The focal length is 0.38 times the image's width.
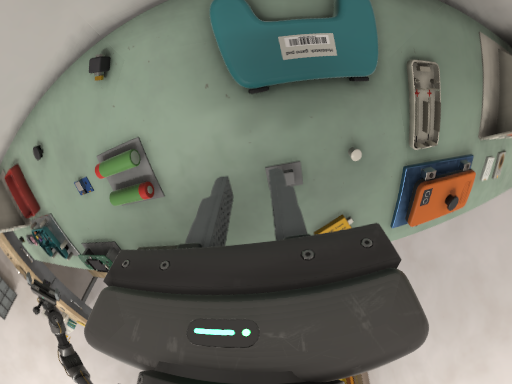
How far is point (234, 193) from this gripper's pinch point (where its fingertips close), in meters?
0.083

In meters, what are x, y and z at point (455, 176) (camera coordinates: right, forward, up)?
(0.298, 0.180, 0.023)

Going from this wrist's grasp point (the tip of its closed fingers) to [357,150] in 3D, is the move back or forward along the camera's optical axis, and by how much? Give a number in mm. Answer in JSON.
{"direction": "forward", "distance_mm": 34}

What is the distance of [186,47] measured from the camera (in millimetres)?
144

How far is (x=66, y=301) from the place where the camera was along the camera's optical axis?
2.784ft

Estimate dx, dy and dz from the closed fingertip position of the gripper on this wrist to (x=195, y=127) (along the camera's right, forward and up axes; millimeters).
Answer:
(-59, 37, 61)

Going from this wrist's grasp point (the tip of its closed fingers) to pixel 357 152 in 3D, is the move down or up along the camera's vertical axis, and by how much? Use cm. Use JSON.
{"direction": "up", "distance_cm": 3.6}

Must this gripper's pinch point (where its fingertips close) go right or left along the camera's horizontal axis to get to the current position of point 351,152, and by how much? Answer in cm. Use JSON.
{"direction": "right", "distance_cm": 10.8}

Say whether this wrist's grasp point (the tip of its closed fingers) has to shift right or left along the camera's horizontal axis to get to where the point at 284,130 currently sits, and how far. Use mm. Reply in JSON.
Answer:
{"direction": "right", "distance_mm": 34}

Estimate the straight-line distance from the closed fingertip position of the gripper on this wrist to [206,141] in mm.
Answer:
81

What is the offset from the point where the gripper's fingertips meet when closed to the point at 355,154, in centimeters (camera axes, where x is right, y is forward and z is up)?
(11.2, 3.7, 3.4)

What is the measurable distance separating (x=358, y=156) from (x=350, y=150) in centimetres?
1.1

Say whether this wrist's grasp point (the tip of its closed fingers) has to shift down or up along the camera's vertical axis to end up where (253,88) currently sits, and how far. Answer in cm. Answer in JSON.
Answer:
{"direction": "up", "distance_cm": 8.6}

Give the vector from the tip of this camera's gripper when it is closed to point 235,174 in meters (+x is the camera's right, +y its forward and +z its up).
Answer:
(-0.019, 0.066, 0.013)

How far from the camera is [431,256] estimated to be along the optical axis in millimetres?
754

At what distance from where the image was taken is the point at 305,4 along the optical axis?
11.9 centimetres

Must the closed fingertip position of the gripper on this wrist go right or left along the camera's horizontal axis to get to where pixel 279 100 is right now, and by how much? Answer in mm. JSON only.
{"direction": "right", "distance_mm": 27}

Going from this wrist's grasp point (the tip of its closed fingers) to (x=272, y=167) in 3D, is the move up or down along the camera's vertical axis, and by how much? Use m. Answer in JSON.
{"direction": "up", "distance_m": 0.020}
